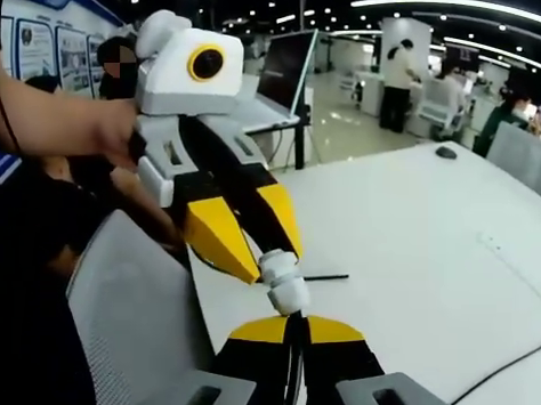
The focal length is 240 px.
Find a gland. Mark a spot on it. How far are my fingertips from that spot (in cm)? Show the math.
Where the fingertips would meet: at (295, 310), depth ≈ 12.5 cm
Gland: at (285, 281), depth ≈ 10.9 cm
Ahead = object depth - fingertip depth = 10.9 - 12.5 = -1.6 cm
Right of the fingertips ≈ -0.5 cm
Down from the fingertips ≈ -2.4 cm
Distance = √(ahead² + right² + down²) = √((-1.6)² + (-0.5)² + (-2.4)²) = 2.9 cm
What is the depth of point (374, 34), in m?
4.553
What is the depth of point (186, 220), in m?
0.119
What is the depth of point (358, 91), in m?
4.158
